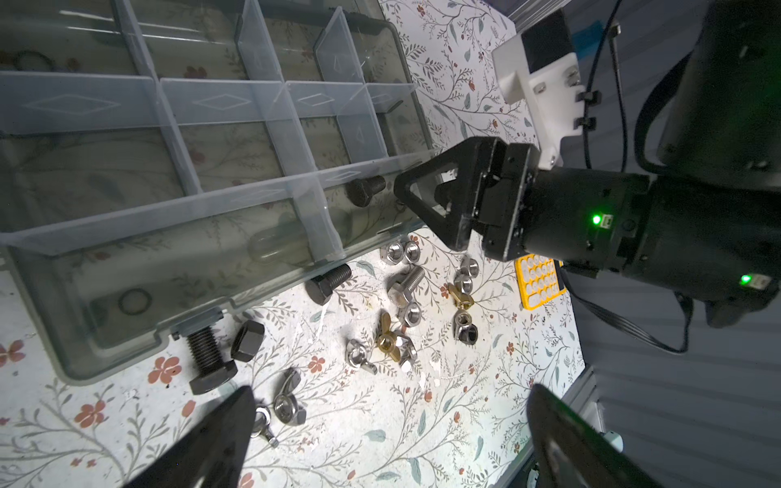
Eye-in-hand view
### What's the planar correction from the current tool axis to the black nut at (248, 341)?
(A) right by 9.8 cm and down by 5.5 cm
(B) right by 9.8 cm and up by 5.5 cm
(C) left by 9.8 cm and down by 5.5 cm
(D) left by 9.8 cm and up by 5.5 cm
C

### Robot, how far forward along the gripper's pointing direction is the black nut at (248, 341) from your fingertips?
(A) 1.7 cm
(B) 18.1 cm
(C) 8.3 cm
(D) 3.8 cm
C

